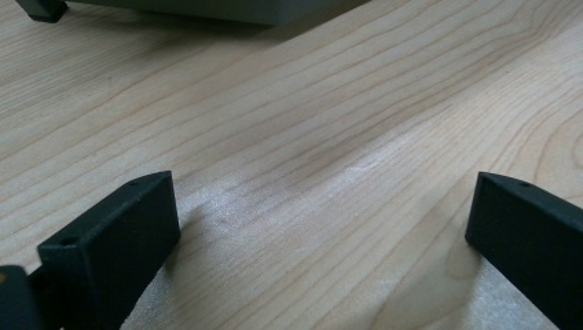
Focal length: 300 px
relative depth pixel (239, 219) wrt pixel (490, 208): 5 cm
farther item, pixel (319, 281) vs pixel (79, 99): Pixel (79, 99)
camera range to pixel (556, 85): 17 cm
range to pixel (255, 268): 12 cm
